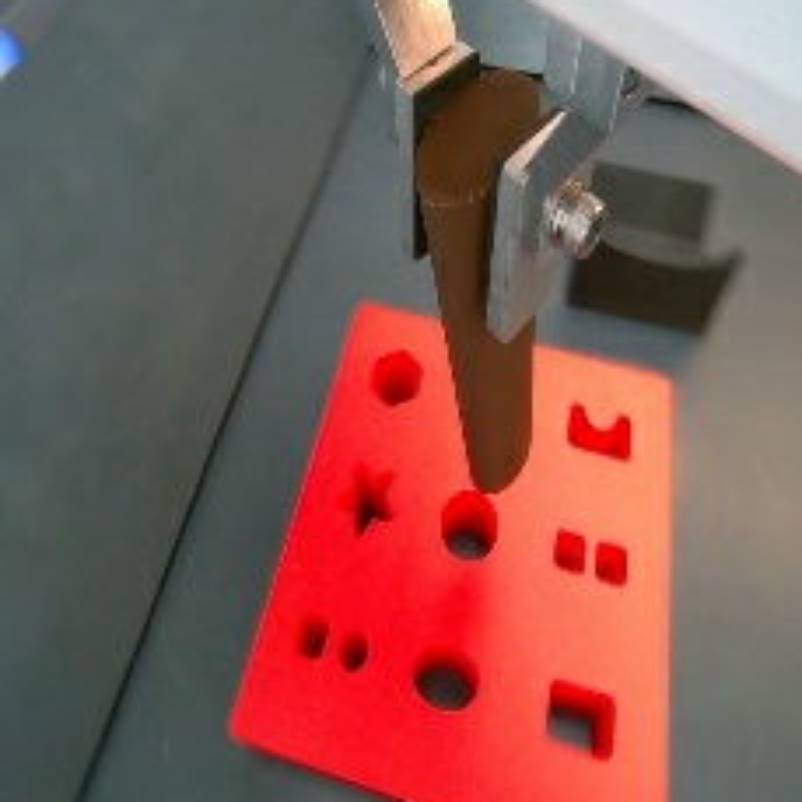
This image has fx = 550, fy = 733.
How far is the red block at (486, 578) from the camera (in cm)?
32.1
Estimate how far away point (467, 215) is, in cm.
12.2
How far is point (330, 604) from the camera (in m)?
0.319
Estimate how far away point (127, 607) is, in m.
0.353
